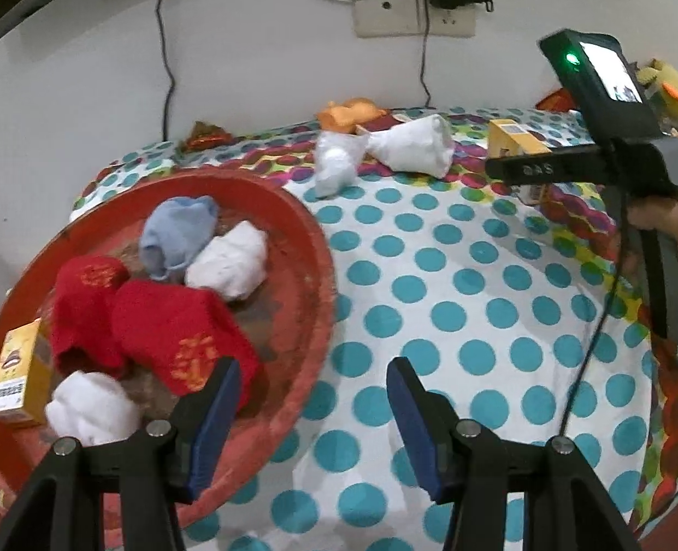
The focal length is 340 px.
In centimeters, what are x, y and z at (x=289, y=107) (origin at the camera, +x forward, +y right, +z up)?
(41.8, -6.5, 23.2)

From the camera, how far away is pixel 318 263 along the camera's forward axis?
199 mm

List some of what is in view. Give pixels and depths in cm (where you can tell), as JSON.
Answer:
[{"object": "small yellow box", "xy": [21, 371]}, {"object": "white sock", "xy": [414, 144], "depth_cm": 28.8}, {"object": "red tray", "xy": [313, 278]}, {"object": "white wad", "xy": [335, 164], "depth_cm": 28.8}, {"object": "dotted cloth", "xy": [455, 289], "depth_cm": 22.4}, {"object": "blue sock", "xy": [177, 235], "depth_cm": 22.0}]

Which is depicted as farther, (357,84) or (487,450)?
(357,84)

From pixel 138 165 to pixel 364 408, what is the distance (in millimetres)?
401

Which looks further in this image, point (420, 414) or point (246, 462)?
point (246, 462)

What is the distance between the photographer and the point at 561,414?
0.15 meters

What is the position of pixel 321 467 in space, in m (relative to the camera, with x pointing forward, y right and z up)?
(0.154, -0.007, -0.099)

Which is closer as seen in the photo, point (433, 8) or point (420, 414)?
point (420, 414)

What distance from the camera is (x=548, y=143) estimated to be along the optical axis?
14.14 inches

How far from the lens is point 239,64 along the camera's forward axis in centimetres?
36.0

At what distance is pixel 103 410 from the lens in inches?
5.40

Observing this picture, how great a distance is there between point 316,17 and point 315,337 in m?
0.39

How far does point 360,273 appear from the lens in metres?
0.24

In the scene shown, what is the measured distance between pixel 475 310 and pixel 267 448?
0.15 meters

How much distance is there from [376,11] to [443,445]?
0.45 meters

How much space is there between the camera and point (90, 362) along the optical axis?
177 millimetres

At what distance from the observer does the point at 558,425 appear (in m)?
0.15
